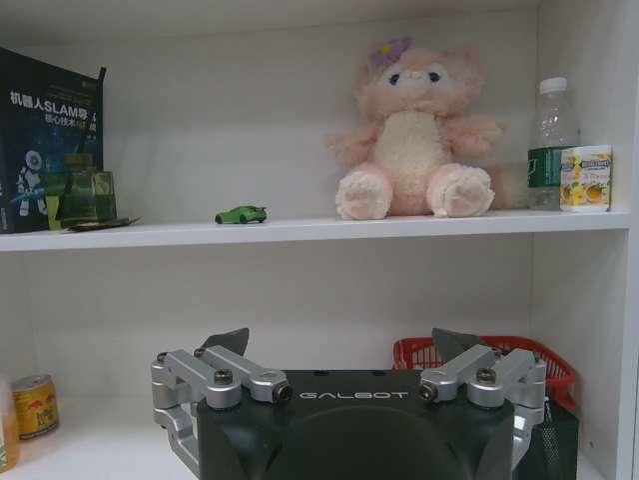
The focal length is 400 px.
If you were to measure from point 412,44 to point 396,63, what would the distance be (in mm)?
115

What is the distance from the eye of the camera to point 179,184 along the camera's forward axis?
715 millimetres

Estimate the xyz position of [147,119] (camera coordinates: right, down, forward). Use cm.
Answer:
(-31.3, -22.8, 70.3)

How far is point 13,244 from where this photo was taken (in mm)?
498

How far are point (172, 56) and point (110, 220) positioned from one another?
1.008 ft

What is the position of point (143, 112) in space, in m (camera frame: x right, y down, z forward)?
(-0.319, -0.240, 0.702)

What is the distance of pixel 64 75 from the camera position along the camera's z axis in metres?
0.626

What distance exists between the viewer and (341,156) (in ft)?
1.932

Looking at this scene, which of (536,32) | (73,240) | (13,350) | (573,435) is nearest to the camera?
(573,435)

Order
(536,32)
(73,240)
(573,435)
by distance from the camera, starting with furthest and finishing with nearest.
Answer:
(536,32)
(73,240)
(573,435)

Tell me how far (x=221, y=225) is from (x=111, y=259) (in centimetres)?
34.6

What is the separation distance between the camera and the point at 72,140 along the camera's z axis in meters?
0.650

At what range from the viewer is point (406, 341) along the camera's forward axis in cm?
70.6

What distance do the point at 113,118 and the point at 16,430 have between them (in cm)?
53.0

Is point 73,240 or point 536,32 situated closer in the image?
point 73,240

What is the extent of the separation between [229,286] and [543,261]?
55.1 cm

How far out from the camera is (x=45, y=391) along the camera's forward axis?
25.56 inches

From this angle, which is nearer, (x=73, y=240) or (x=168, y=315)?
(x=73, y=240)

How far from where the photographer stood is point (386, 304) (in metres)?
0.715

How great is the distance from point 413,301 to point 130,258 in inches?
21.06

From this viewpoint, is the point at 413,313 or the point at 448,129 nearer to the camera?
the point at 448,129

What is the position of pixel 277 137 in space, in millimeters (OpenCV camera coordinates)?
(-77, -191, 690)

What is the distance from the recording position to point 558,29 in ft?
1.889
